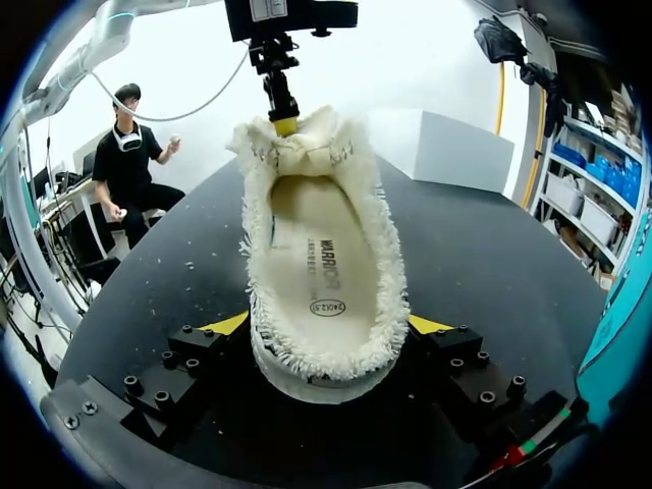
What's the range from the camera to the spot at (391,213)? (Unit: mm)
252 millimeters
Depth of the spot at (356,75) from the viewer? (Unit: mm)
1131 millimeters
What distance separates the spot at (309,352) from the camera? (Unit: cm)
7.2 centimeters
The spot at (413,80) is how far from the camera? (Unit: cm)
113.9 centimeters
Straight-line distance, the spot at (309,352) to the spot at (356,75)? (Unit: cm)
159.0 centimeters
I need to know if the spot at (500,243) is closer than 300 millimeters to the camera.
Yes
